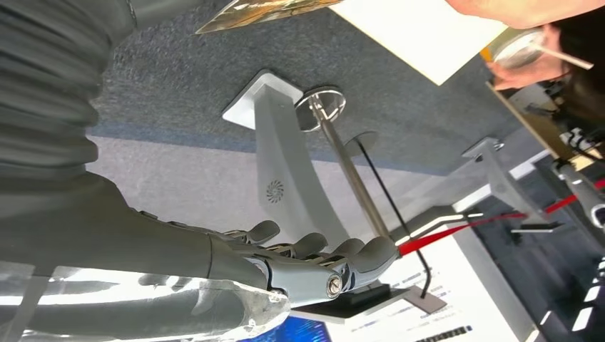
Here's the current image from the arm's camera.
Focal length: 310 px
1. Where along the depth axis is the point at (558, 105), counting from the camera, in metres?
1.662 metres
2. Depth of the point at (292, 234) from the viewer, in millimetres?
1221 millimetres
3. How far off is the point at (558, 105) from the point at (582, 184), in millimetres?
453 millimetres
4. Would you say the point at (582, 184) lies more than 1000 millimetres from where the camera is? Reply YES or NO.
YES
